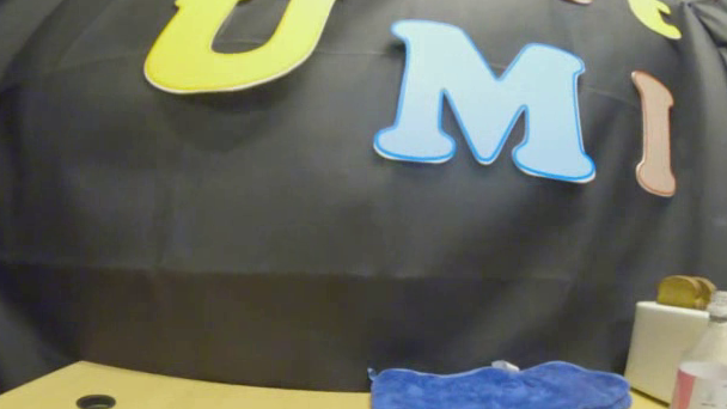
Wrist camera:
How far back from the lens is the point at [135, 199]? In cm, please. ~52.7 centimeters
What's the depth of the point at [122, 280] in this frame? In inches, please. ~19.9 inches
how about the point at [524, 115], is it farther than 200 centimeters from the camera Nope
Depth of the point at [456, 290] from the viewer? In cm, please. ~54.6 centimeters
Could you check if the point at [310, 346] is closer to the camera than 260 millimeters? Nope
